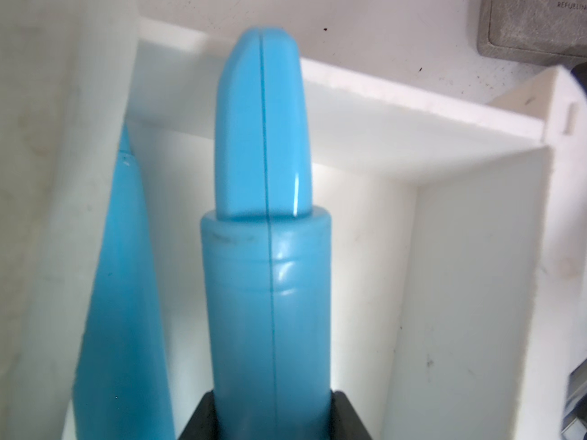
Operator: Tell me the distance from the viewpoint to the microphone at column 265, row 274. Report lengths in metres.
Robot: Roughly 0.065 meters from the viewpoint.
Operator: Give the depth of the spot at column 364, row 244 relative to the camera. Report lengths in metres.
Robot: Approximately 0.142 meters.
Operator: Compared with the grey case at column 574, row 12, is the spot at column 334, row 81 closer to the camera?
Robot: yes
Operator: From where this photo was taken, how far away is the spot at column 581, row 139? Report lengths in metres.
Robot: Estimated at 0.095 meters.
Operator: the camera and the spot at column 284, row 132 less than 0.2 meters apart?
Robot: yes
Operator: From the grey case at column 574, row 12, how far is the microphone at column 265, row 274? Report lengths in metres.
Robot: Straight line: 0.405 meters.
